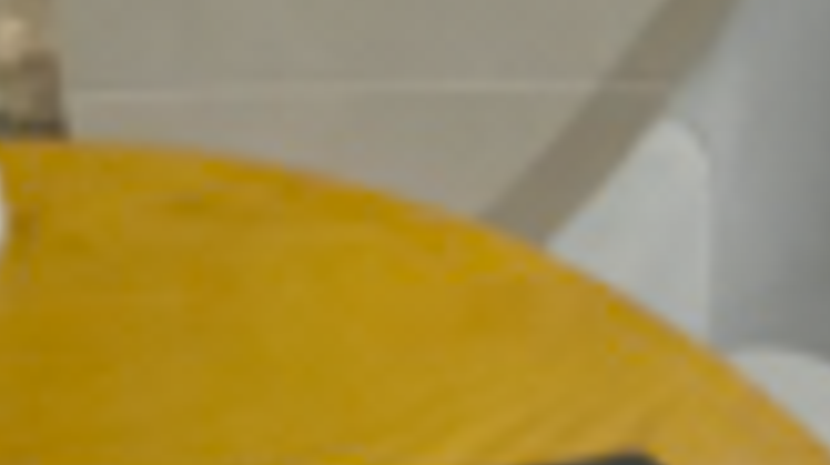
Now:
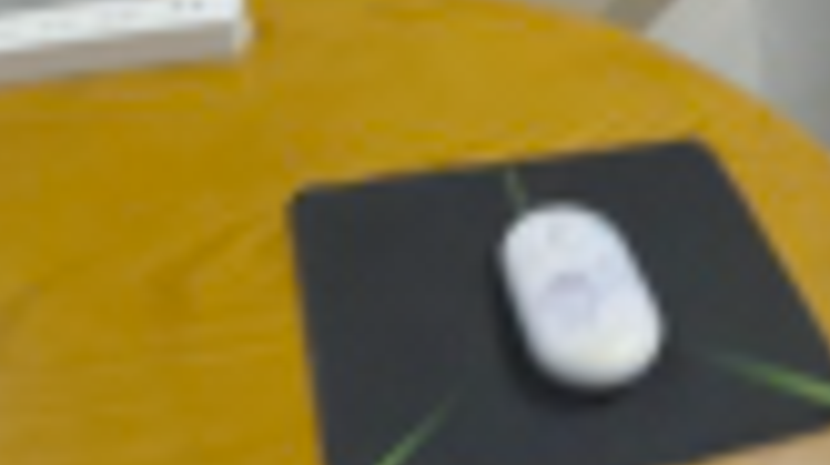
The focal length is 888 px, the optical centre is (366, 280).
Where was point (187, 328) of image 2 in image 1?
out of view
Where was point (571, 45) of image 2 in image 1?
[465, 274]
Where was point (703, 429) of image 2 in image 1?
out of view
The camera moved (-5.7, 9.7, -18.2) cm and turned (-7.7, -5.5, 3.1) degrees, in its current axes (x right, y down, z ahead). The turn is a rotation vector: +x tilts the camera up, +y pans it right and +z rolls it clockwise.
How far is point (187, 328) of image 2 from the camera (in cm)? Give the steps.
Match in image 1: out of view, so can't triangulate
Depth by eye ≈ 41.6 cm
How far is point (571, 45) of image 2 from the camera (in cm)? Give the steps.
Match in image 1: (465, 274)
Lens distortion: too large to triangulate
Depth by eye ≈ 56.0 cm
